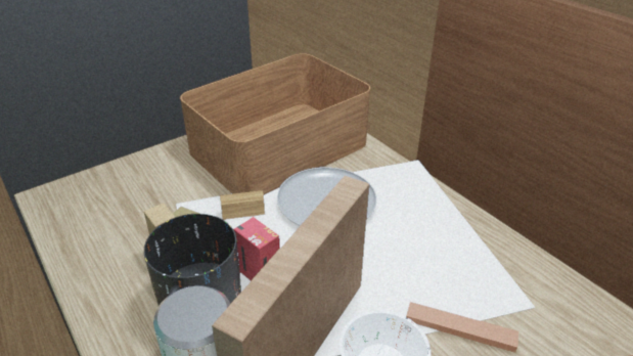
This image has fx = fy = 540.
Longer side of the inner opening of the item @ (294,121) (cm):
24
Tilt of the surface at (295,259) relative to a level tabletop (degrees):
0
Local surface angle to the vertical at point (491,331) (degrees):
90
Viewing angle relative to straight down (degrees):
53
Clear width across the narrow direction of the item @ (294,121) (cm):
17
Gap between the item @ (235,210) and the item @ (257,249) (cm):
8
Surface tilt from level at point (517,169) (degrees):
90
